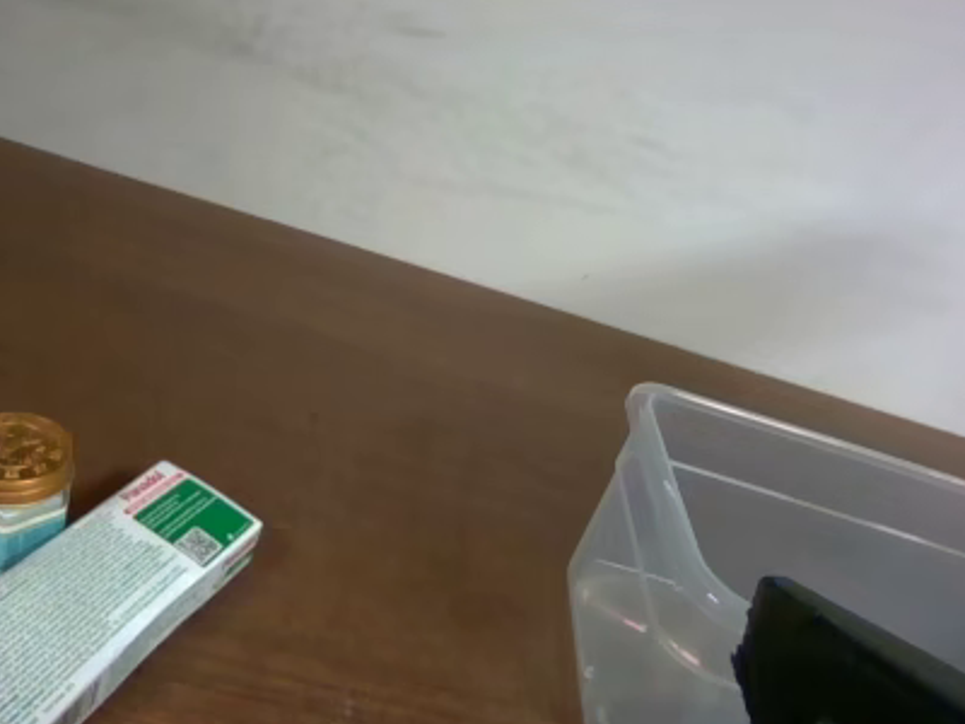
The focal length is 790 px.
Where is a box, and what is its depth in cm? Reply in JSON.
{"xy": [83, 609], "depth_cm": 24.8}
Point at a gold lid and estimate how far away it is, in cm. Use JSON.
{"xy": [13, 454], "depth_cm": 26.6}
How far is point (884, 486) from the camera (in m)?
0.332
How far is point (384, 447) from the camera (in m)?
0.418
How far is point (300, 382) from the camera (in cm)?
44.7
